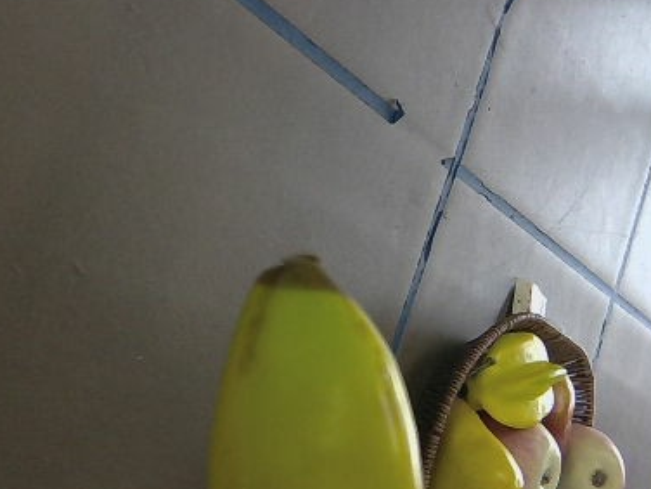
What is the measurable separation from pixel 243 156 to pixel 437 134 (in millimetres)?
196

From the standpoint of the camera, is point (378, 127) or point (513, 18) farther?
point (513, 18)

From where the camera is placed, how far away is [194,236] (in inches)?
16.76

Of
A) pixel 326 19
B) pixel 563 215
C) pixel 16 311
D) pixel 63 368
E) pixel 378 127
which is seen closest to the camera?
pixel 16 311

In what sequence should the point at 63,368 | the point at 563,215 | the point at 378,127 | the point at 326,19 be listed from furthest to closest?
1. the point at 563,215
2. the point at 378,127
3. the point at 326,19
4. the point at 63,368

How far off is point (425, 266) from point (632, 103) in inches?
15.52

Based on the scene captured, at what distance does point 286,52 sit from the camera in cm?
45.2

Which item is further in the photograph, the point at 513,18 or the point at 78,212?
the point at 513,18

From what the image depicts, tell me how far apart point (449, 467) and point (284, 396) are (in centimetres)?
49.7

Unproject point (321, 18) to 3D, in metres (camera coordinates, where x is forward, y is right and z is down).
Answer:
(0.469, -0.002, -0.133)

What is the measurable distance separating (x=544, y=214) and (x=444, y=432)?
24.8 centimetres

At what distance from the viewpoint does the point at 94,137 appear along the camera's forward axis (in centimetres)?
36.5

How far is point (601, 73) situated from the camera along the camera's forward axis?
0.79 metres

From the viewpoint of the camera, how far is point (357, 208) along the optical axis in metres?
0.53

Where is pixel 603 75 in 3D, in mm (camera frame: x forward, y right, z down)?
(797, 268, -164)

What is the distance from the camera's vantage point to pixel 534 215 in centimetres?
73.6

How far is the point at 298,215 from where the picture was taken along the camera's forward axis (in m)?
0.49

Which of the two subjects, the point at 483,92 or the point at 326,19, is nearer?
the point at 326,19

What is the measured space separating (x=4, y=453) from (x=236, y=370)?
27.5 cm

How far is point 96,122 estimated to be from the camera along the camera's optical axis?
0.36 m

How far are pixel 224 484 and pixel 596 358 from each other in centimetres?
85.8

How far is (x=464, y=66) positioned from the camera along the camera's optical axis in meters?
0.60

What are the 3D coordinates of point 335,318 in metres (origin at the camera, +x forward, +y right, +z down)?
(0.133, 0.001, 0.012)
